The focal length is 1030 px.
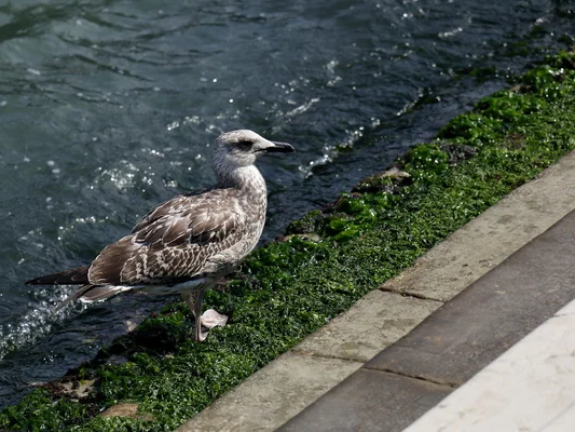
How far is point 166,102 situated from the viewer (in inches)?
451

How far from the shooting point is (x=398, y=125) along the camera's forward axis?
10.4 meters

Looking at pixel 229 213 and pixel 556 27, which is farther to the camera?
pixel 556 27

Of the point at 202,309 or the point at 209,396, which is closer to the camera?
the point at 209,396

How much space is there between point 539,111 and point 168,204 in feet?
12.5

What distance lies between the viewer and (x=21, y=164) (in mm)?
10377

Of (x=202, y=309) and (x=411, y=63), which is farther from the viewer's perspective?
(x=411, y=63)

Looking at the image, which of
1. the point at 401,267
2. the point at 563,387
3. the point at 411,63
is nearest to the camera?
the point at 563,387

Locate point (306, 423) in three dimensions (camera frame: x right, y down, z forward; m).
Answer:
(0.10, 1.03, 5.10)

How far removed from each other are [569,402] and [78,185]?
240 inches

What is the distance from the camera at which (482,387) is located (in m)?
5.10

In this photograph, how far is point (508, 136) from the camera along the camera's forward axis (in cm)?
877

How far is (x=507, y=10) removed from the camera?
13.0 meters

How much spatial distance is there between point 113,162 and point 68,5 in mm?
4470

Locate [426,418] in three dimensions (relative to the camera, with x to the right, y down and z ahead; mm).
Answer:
(667, 969, 4931)

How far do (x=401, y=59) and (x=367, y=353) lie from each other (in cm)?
686

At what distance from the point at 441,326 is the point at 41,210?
494cm

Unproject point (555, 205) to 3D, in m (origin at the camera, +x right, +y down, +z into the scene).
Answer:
(1.83, -0.07, 7.02)

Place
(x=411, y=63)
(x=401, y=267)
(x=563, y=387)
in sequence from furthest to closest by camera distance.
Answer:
1. (x=411, y=63)
2. (x=401, y=267)
3. (x=563, y=387)

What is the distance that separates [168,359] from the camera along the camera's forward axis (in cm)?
644

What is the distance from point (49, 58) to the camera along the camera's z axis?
1246 cm

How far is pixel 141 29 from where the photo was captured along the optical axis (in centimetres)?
1316

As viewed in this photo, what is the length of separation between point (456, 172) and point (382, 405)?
11.1 ft
